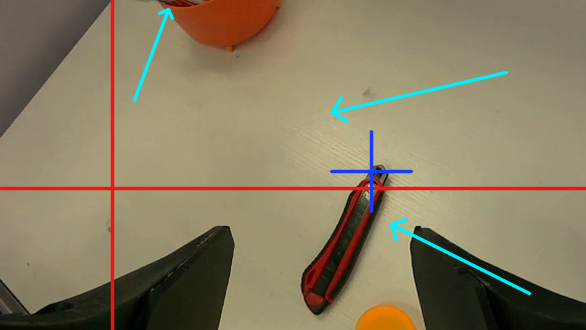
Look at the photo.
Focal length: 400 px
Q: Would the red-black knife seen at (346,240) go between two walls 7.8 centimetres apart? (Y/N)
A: Y
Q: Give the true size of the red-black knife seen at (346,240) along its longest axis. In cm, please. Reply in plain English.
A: Best guess, 15.4 centimetres.
